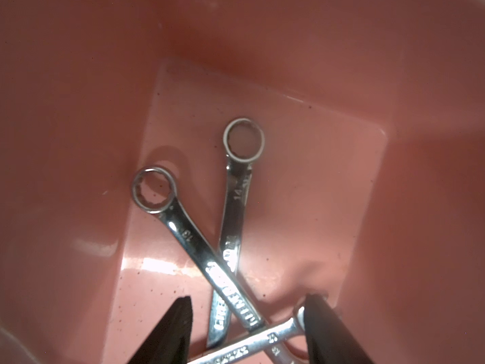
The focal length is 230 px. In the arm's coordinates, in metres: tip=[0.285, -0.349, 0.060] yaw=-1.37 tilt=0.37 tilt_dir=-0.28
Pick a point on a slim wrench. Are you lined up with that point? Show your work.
Slim wrench: pixel (170, 212)
Where the gripper would land: (240, 253)
Error right in the picture ≈ -0.037 m
Error up in the picture ≈ 0.026 m
Picture right, in the arm's axes = (cos(yaw), sin(yaw)) = (cos(-1.37), sin(-1.37)) = (0.199, -0.980)
Picture up, in the arm's axes = (-sin(yaw), cos(yaw)) = (0.980, 0.199)
Move = error right · picture right + error up · picture up = -0.037 · (0.199, -0.980) + 0.026 · (0.980, 0.199) = (0.018, 0.041) m
Goal = tip + move = (0.285, -0.349) + (0.018, 0.041) = (0.303, -0.308) m
Length of the move = √(0.018² + 0.041²) = 0.045 m
Lined up (within 0.02 m)? 0.045 ≥ 0.02, so no
